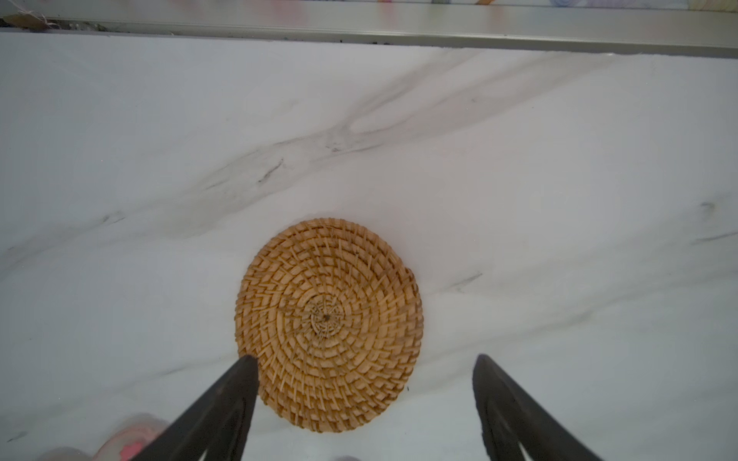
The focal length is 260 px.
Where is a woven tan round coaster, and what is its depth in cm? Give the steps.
Pixel: (329, 311)
Edge pixels: (257, 255), (397, 394)
Apparent size = √((397 − 257)² + (394 − 255)²) = 197 px
True size ≈ 10.6 cm
Distance from the camera = focal length × true size ÷ apparent size = 260 × 10.6 ÷ 197 = 14.0 cm
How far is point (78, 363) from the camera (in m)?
0.17
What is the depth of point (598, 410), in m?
0.13
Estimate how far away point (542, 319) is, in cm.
13.6
